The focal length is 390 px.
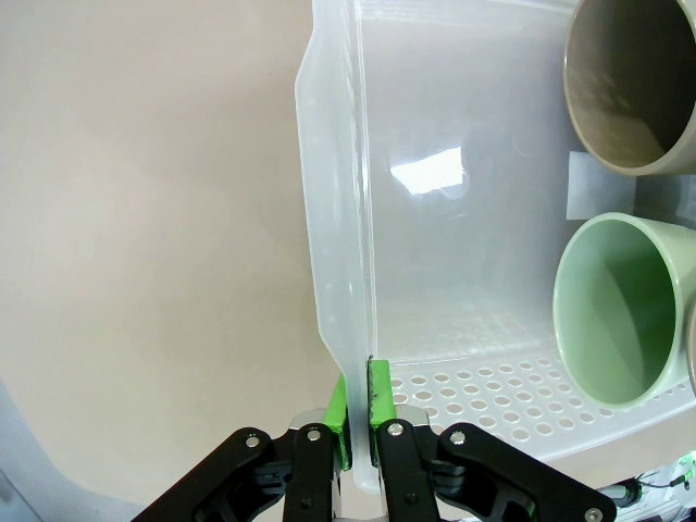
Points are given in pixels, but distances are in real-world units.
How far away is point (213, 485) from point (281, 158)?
0.540 ft

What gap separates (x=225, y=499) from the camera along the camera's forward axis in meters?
0.081

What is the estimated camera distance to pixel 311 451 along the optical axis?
91 mm

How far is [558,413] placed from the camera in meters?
0.157

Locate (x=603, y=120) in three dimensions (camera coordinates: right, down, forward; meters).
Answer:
(0.123, -0.070, 0.152)

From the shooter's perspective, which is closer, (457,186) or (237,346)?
(457,186)

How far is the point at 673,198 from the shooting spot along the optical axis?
0.179 metres

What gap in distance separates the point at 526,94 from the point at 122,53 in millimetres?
228

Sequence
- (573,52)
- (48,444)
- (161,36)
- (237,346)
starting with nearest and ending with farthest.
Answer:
1. (573,52)
2. (161,36)
3. (237,346)
4. (48,444)

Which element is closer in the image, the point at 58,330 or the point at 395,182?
the point at 395,182

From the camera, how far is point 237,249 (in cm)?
22.3

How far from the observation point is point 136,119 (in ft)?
0.649

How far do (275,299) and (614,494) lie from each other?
1.941ft

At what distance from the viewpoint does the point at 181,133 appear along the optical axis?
20.0 centimetres

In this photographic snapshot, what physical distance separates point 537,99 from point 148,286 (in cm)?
25.7

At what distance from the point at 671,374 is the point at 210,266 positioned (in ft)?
0.795

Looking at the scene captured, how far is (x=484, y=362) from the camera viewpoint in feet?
0.682

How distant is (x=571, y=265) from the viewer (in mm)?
166

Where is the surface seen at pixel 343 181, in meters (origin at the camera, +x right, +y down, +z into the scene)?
(-0.001, -0.023, 0.103)

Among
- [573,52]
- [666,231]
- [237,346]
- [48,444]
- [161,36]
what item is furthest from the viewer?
[48,444]

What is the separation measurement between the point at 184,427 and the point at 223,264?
0.155 metres

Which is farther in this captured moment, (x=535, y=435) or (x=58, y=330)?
(x=58, y=330)

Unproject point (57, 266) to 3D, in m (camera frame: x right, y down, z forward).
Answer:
(-0.219, 0.000, 0.240)
